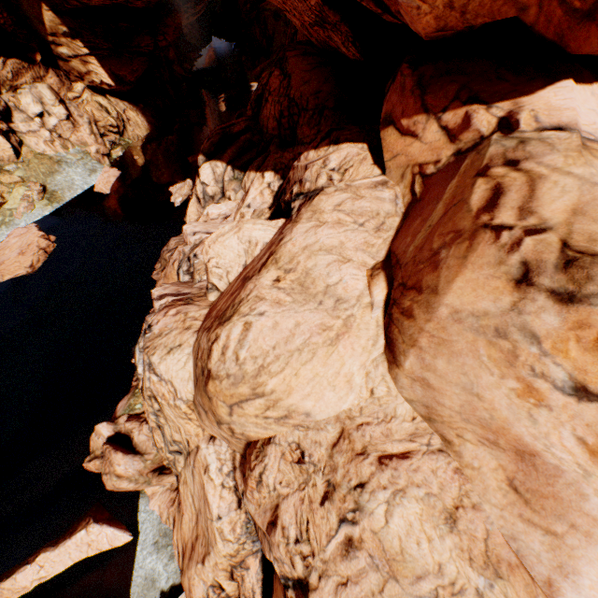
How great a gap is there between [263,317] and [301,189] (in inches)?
190

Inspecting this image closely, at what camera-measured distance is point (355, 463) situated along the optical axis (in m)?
4.98

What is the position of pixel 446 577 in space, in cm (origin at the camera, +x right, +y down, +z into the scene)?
(196, 372, 399)

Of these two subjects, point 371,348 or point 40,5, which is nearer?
point 371,348

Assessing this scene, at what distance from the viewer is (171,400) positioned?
7891mm

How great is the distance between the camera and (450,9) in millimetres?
5875

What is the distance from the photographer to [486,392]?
183 inches

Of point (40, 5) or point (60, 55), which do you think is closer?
point (40, 5)

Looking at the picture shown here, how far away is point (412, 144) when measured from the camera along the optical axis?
25.1ft

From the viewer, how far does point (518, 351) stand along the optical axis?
14.0ft

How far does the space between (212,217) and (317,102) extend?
7.59m

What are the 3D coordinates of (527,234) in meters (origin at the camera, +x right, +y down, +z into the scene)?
(3.33, -0.93, 4.36)

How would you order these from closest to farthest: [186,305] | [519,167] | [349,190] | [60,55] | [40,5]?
[519,167] → [349,190] → [186,305] → [40,5] → [60,55]

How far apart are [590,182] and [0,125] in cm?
3526

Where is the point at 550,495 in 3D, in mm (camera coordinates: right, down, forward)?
(3711, 2898, 4406)

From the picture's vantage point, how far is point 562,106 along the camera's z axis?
580cm

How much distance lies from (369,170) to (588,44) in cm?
472

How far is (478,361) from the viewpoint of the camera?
462 centimetres

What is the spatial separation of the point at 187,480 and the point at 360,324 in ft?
26.2

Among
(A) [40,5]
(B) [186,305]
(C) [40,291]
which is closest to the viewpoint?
(B) [186,305]

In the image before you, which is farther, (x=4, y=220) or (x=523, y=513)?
(x=4, y=220)

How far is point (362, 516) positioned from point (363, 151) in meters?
9.17

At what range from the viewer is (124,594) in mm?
10094
